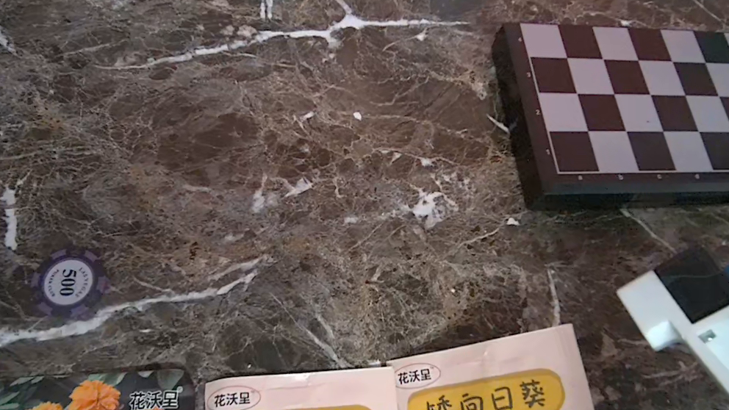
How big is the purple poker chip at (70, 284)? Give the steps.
True span ≈ 4.1 cm
Opposite edges: (60, 249), (79, 317)
Apparent span = √((79 − 60)² + (317 − 249)²) = 71 px
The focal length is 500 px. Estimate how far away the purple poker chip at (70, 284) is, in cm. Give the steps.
Depth = focal length × true span ÷ apparent span = 500 × 4.1 ÷ 71 = 28.9 cm
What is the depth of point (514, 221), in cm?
36.0
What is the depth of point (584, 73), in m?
0.384
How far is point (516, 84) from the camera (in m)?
0.374
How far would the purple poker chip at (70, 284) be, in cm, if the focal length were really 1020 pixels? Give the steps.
Depth = focal length × true span ÷ apparent span = 1020 × 4.1 ÷ 71 = 58.9 cm
